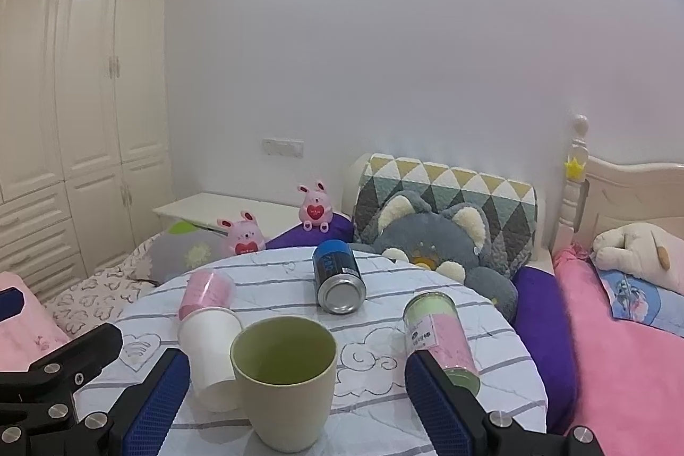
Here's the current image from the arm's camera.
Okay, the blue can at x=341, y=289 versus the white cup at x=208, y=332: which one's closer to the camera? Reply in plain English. The white cup is closest.
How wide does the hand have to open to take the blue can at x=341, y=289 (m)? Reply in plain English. The blue can at x=341, y=289: about 0.060 m.
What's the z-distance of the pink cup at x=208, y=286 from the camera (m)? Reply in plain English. Its depth is about 0.399 m.
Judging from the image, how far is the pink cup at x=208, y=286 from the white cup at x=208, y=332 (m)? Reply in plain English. ~0.104 m
